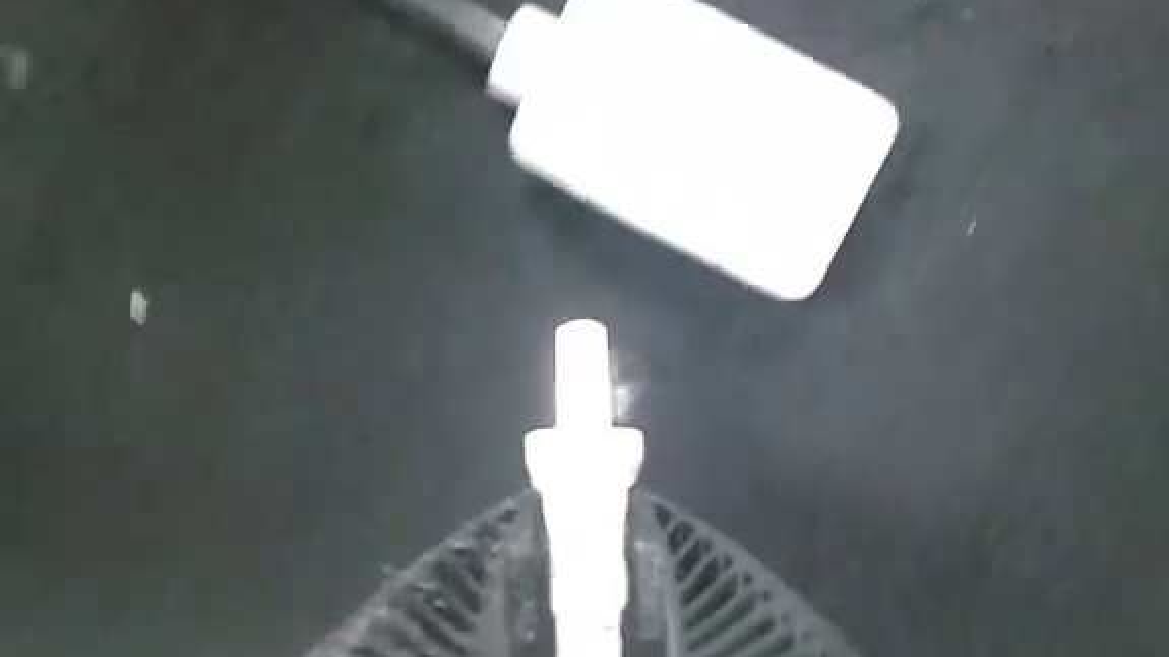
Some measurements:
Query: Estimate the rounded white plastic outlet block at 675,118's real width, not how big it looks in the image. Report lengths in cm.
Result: Approximately 3.1 cm.
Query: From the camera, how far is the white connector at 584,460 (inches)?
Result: Somewhere near 4.9 in.
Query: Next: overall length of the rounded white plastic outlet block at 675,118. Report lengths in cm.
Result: Roughly 5.7 cm.
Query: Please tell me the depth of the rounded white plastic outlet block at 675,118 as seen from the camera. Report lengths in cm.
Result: Approximately 12.7 cm.
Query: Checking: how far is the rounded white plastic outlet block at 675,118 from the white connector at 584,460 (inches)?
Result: Straight line: 1.9 in.
